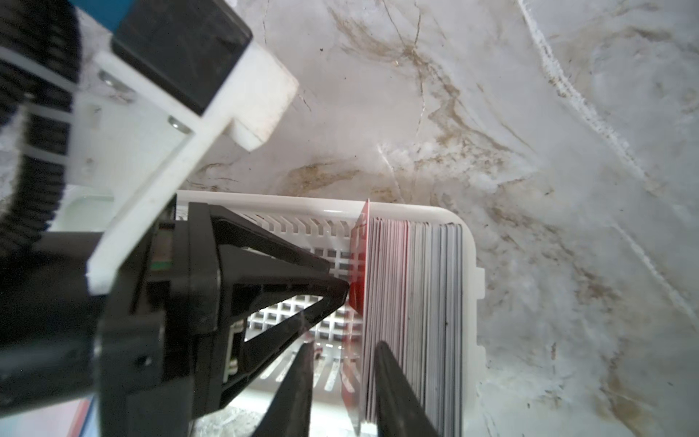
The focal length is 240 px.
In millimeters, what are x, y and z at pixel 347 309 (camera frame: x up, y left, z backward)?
(-54, -2, -154)

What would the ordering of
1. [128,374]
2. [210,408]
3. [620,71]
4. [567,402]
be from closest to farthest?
[128,374] < [210,408] < [567,402] < [620,71]

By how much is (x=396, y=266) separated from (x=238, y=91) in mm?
91

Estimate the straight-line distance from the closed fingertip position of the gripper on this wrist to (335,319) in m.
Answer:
0.075

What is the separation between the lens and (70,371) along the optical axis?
0.242 ft

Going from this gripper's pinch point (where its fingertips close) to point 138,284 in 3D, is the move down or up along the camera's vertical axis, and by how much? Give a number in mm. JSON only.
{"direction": "up", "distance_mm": 31}

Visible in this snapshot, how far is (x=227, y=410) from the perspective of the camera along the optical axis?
169 millimetres

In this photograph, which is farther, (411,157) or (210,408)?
(411,157)

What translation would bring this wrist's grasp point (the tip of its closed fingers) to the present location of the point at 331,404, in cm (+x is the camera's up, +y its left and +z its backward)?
(-3.8, 0.7, -3.0)

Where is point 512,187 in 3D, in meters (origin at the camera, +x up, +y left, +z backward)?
(0.019, -0.114, -0.167)

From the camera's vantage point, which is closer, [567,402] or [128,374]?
[128,374]

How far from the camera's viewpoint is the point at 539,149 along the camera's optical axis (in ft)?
0.554

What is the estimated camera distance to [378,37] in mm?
203

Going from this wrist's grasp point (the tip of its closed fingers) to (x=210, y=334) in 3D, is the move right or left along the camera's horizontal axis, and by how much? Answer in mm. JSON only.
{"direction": "left", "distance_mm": 46}

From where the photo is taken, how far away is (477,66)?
0.610ft

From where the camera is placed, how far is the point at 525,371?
148 mm

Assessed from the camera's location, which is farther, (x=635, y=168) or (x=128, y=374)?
(x=635, y=168)

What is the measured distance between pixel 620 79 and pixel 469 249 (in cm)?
17.7

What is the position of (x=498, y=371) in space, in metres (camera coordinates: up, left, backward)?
(-0.088, -0.095, -0.151)

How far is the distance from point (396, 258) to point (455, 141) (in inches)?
4.26

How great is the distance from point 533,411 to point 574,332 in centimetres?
5.0

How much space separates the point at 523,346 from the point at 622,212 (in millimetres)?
101

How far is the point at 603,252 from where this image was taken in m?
0.153

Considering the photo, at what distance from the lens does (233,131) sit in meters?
0.081

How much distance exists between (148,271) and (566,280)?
0.711 feet

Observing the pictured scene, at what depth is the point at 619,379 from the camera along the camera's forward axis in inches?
5.55

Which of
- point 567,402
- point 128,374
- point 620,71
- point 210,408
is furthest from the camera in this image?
point 620,71
